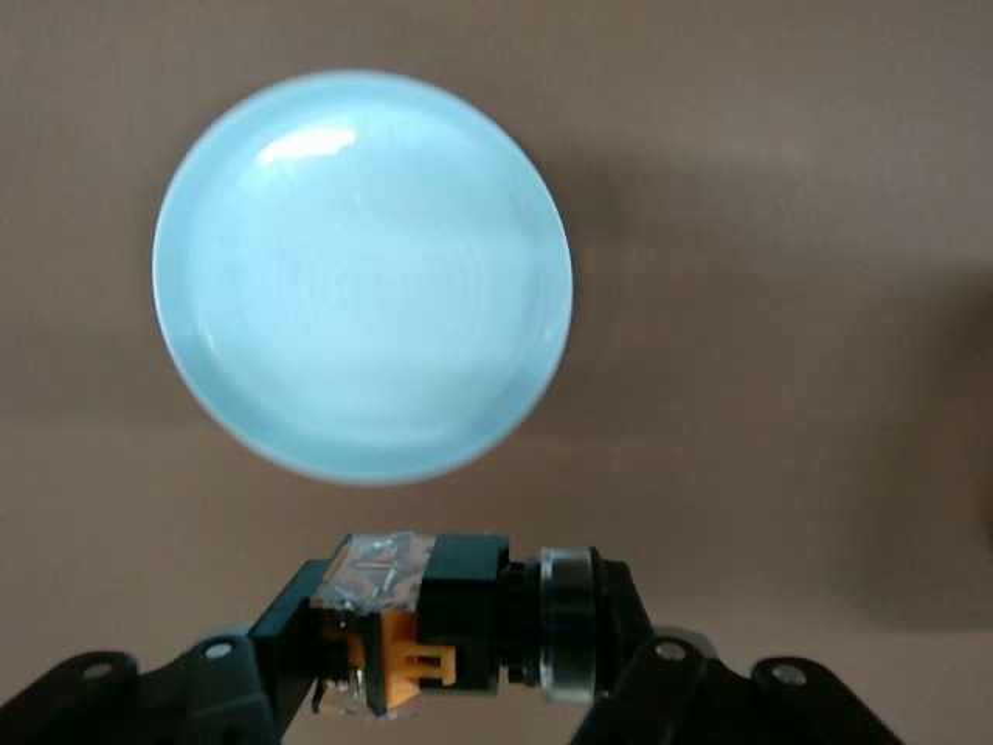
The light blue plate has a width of 18.3 centimeters.
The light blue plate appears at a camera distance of 27.9 centimeters.
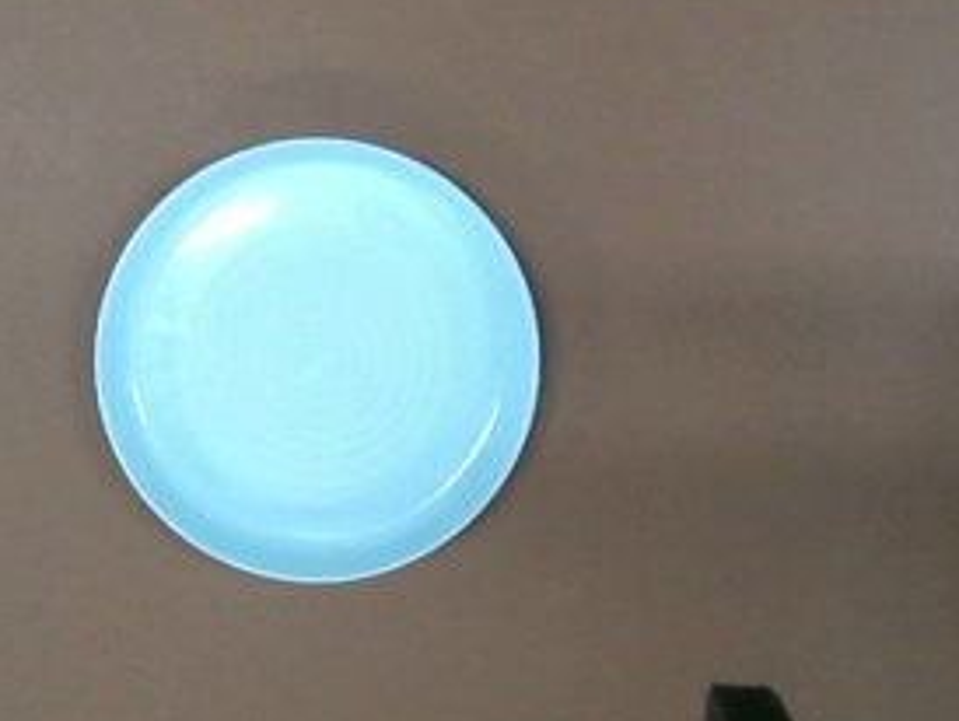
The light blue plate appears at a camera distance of 57.8 centimeters.
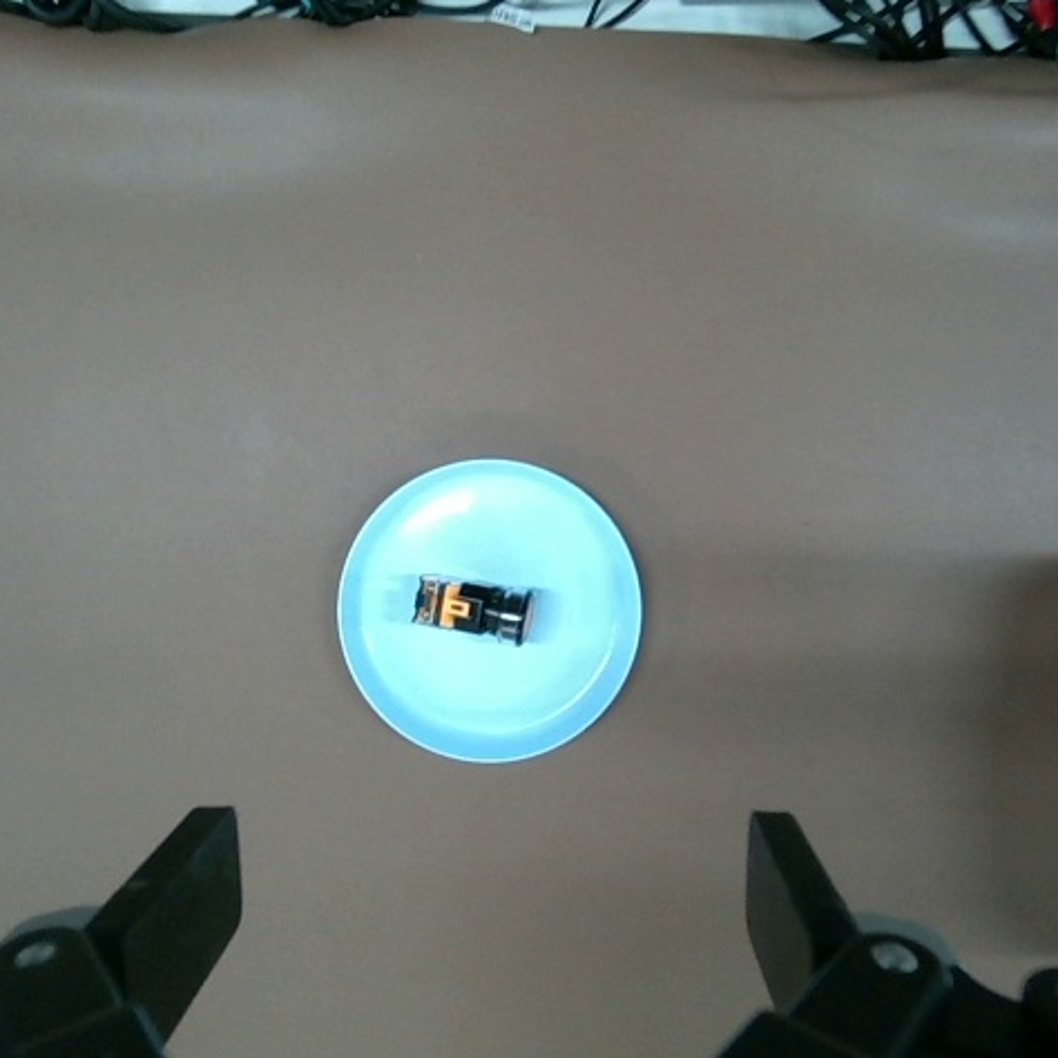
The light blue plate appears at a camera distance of 53.9 centimeters.
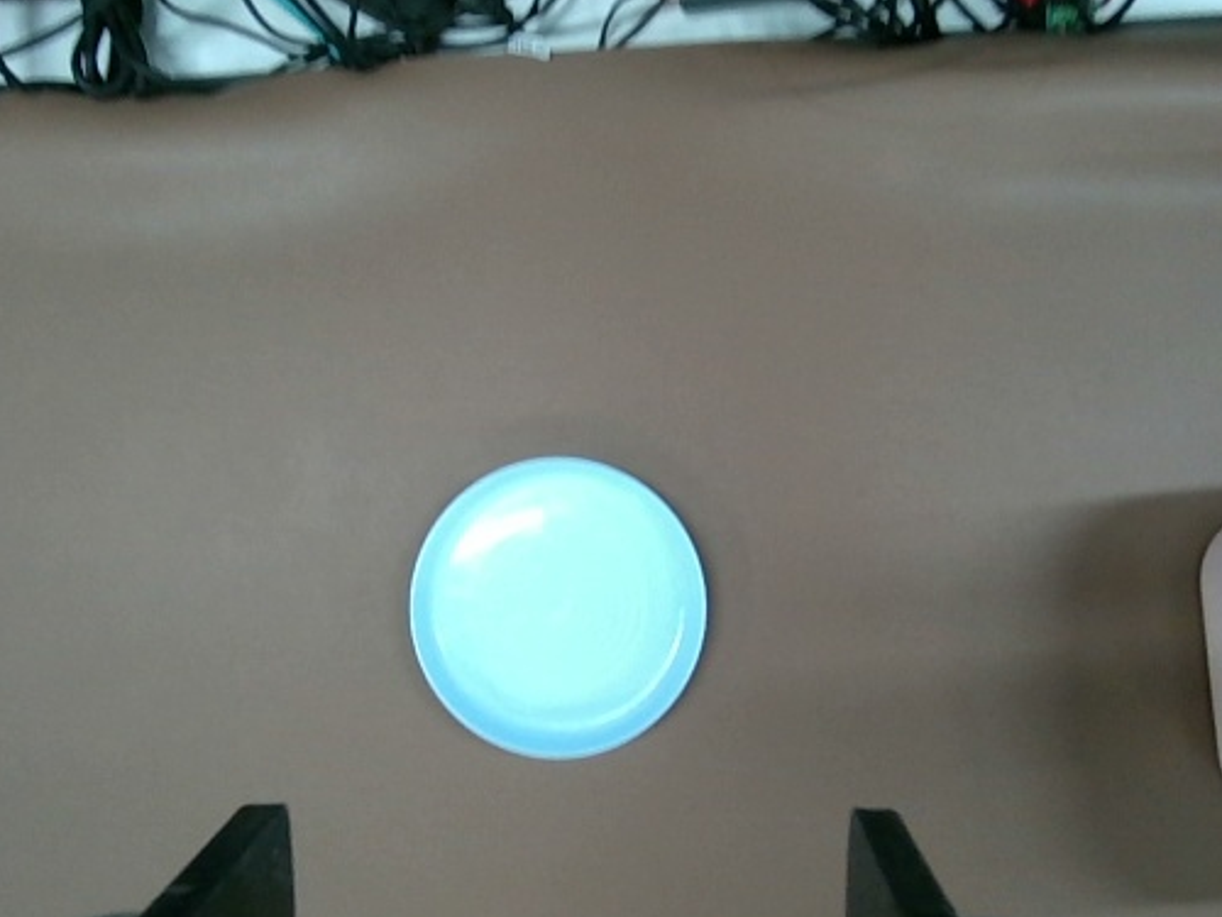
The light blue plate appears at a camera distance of 60.4 centimeters.
